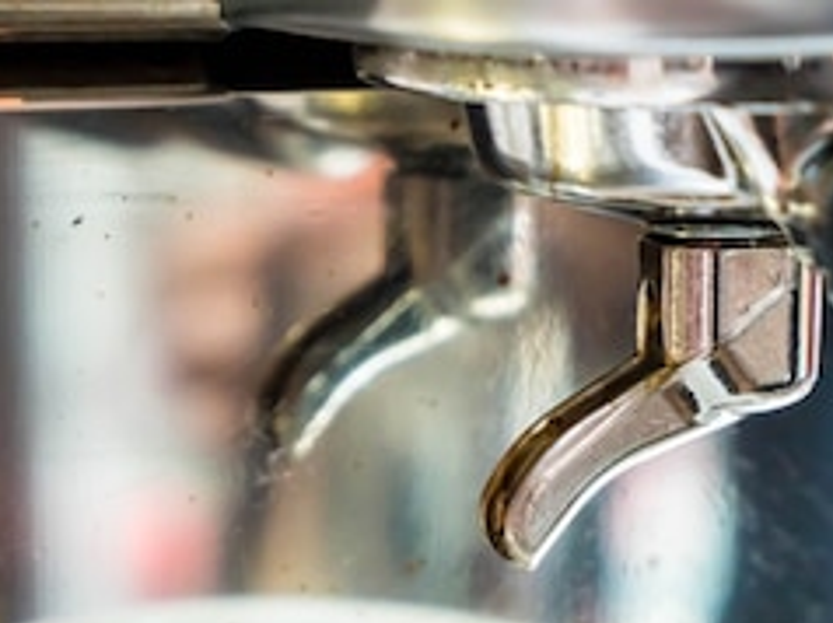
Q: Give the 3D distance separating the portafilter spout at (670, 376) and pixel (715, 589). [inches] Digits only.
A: 4.1
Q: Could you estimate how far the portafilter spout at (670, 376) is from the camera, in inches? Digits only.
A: 22.6
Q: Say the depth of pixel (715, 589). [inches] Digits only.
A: 26.6
